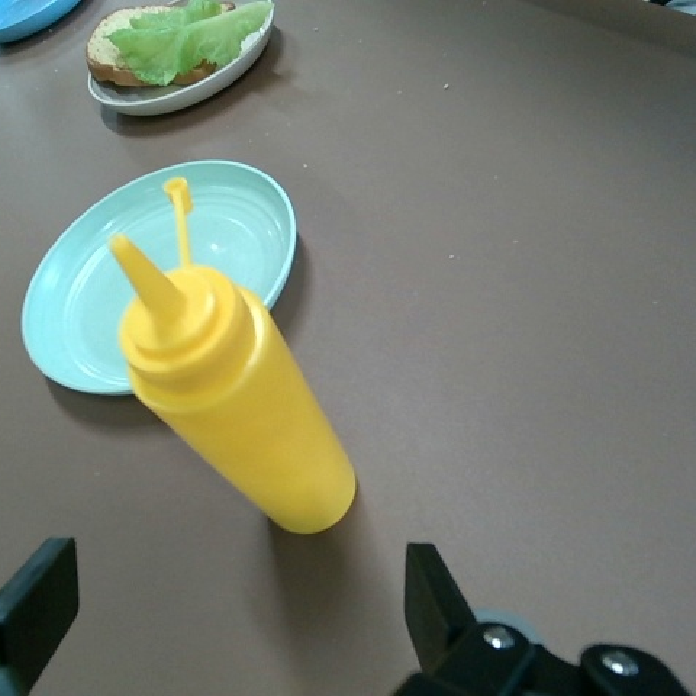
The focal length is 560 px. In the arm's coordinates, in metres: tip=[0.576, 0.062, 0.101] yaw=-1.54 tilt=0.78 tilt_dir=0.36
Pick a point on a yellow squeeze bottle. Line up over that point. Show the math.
Yellow squeeze bottle: at (213, 369)
Going straight down, the gripper lands at: (330, 615)
Error right in the image ≈ 0.005 m (measured in the arm's xy plane; from this camera angle, the point appears left of the landing spot)
Error up in the image ≈ 0.039 m
Image right, in the arm's axes = (cos(yaw), sin(yaw)) = (cos(-1.54), sin(-1.54)) = (0.031, -1.000)
Image up, in the arm's axes = (-sin(yaw), cos(yaw)) = (1.000, 0.031)
Move = error right · image right + error up · image up = 0.005 · (0.031, -1.000) + 0.039 · (1.000, 0.031) = (0.039, -0.004) m
Goal = tip + move = (0.576, 0.062) + (0.039, -0.004) = (0.615, 0.058) m
Distance to move = √(0.039² + (-0.004)²) = 0.039 m
Lined up already (within 0.02 m)? 0.039 ≥ 0.02, so no
